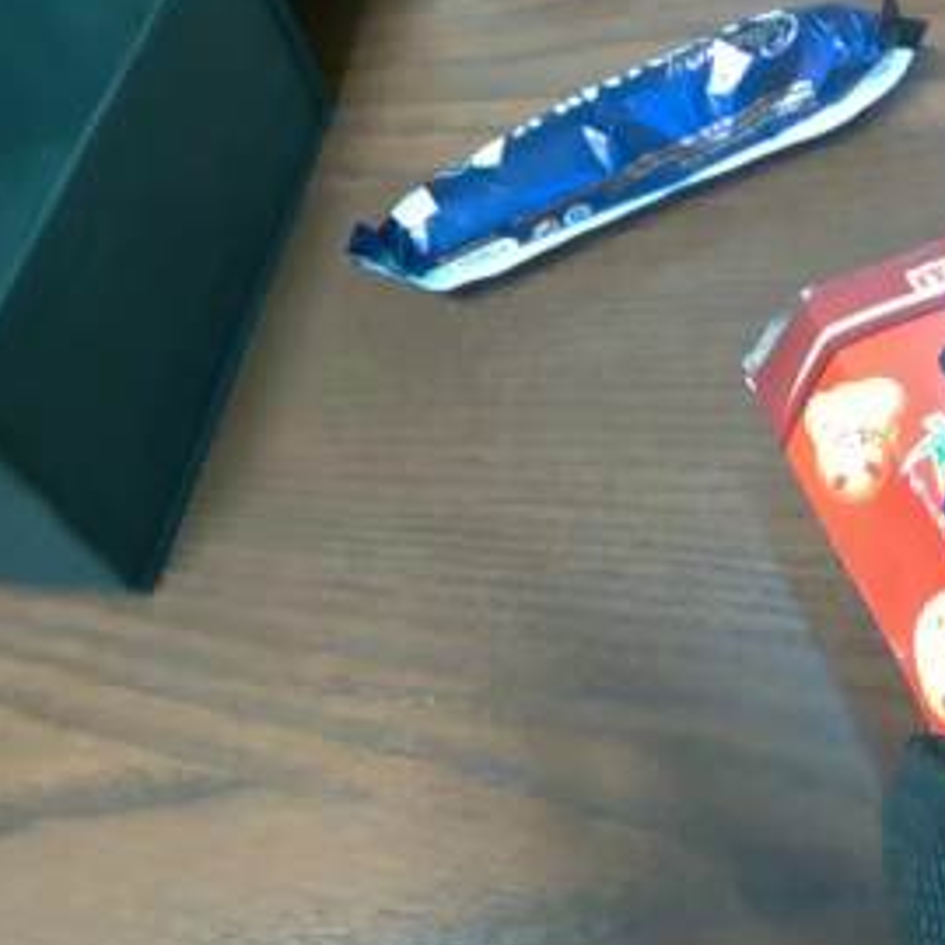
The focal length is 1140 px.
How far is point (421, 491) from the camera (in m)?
0.268
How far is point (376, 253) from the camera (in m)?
0.288
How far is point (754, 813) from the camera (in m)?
0.199
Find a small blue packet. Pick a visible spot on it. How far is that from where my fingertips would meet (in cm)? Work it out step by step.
Where the fingertips would meet: at (309, 832), depth ≈ 9.5 cm
Small blue packet: at (736, 99), depth ≈ 27.6 cm
Forward = object depth − fingertip depth = 27.6 − 9.5 = 18.1 cm
Right of the fingertips ≈ 10.4 cm
Down from the fingertips ≈ -11.2 cm
Distance = √(forward² + right² + down²) = √(18.1² + 10.4² + (-11.2)²) = 23.7 cm
